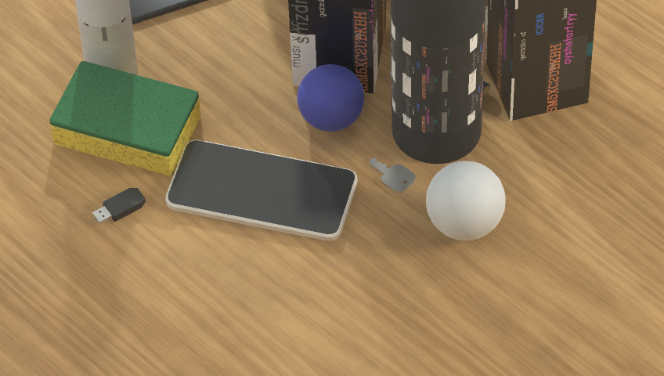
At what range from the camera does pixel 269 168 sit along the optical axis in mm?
2278

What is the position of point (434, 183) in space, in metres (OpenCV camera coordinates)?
(0.083, -0.003, 2.208)

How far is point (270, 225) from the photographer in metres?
2.244

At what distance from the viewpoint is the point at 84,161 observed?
7.536 ft

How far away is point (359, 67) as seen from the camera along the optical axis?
2.309m

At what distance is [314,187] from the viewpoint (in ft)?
7.430

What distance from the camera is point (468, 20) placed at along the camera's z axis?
2.152 meters

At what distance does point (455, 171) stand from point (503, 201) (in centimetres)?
4.7

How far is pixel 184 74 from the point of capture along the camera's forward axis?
2.352 meters

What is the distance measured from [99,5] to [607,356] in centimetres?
50.9

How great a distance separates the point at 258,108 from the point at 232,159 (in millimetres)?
65

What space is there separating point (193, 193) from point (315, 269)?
0.125 m

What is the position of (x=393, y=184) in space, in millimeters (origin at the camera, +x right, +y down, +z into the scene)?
(51, -3, 2270)

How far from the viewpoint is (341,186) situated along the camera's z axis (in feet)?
7.431
